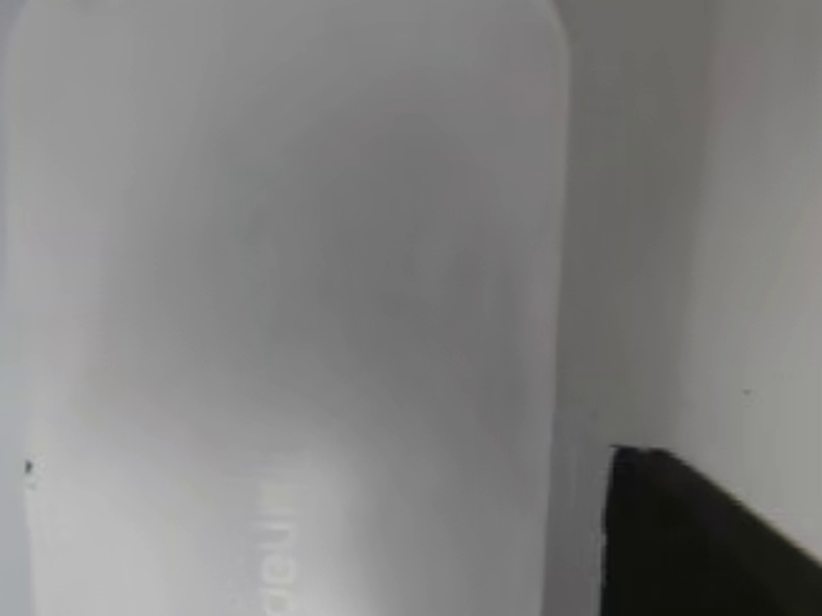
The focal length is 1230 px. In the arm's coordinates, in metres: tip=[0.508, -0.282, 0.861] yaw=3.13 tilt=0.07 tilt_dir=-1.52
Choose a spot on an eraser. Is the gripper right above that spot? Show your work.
Eraser: at (287, 406)
Going straight down, the gripper lands at: (239, 428)
Offset right in the picture ≈ 0.005 m
Offset up in the picture ≈ 0.003 m
Picture right, in the arm's axes = (cos(yaw), sin(yaw)) = (cos(3.13), sin(3.13)) = (-1.000, 0.012)
Picture up, in the arm's axes = (-sin(yaw), cos(yaw)) = (-0.012, -1.000)
Move = offset right × picture right + offset up × picture up = 0.005 × (-1.000, 0.012) + 0.003 × (-0.012, -1.000) = (-0.005, -0.003) m
Goal = tip + move = (0.508, -0.282) + (-0.005, -0.003) = (0.503, -0.285) m
Distance to move = √((-0.005)² + (-0.003)²) = 0.006 m
Lined up (within 0.02 m)? 0.006 < 0.02, so yes
